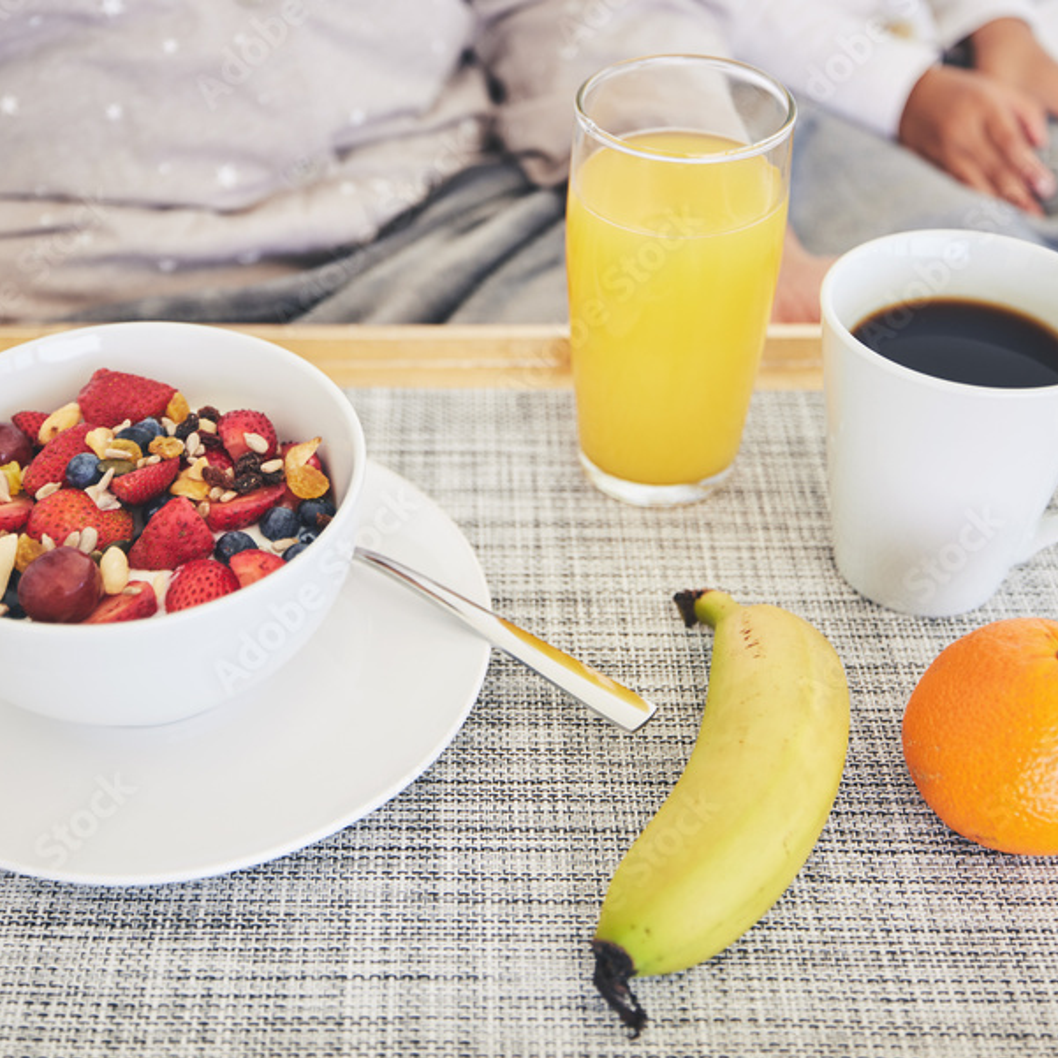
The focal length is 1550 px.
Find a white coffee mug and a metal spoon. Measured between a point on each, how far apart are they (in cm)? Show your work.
White coffee mug: pixel (972, 440), depth: about 47.5 cm
Metal spoon: pixel (529, 648), depth: about 48.4 cm
Difference across the image: about 15.0 cm
Depth difference = 48.4 - 47.5 = 0.9 cm
Distance = sqrt(difference across the image^2 + depth difference^2) = sqrt(15.0^2 + 0.9^2) = 15.0 cm
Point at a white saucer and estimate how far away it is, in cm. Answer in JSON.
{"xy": [191, 763], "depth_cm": 45.7}
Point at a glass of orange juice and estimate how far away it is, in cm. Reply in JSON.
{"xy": [671, 266], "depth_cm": 51.7}
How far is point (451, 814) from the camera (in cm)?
46.6
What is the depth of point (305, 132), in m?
0.719
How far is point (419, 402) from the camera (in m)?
0.614
